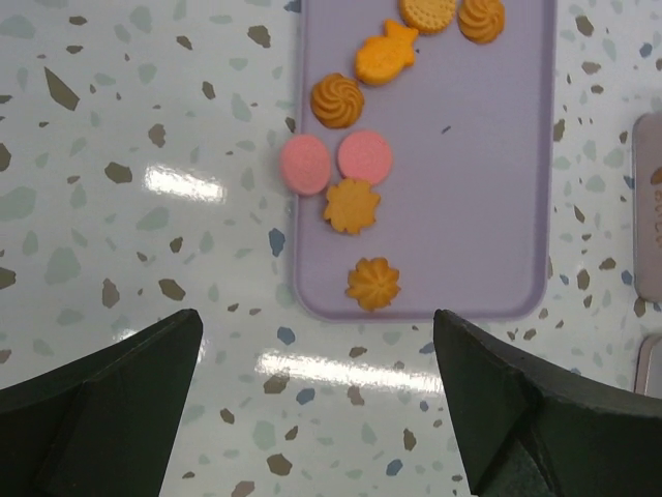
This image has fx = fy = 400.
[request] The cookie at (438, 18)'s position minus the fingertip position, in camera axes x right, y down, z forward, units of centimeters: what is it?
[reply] 8.9, -21.3, 17.5
